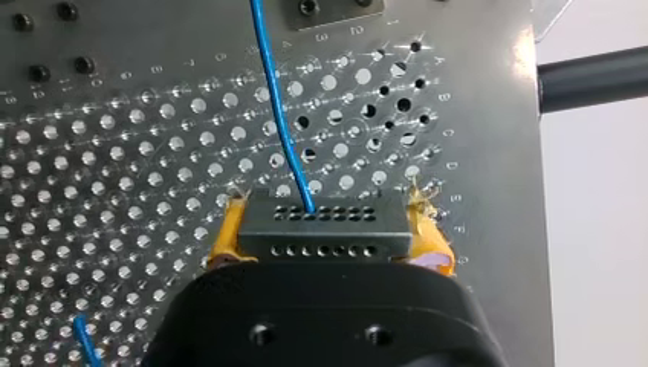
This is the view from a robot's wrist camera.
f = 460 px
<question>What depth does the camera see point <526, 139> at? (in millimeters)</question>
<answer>261 millimeters.</answer>
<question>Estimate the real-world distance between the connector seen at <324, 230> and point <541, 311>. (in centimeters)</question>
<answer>23.2 centimeters.</answer>
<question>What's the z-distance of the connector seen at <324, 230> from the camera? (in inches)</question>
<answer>4.4 inches.</answer>
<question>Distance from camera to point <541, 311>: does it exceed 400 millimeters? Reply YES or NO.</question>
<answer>NO.</answer>
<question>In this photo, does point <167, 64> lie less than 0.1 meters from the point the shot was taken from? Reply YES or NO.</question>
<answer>NO.</answer>
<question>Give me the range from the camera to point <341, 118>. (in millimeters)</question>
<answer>269 millimeters.</answer>
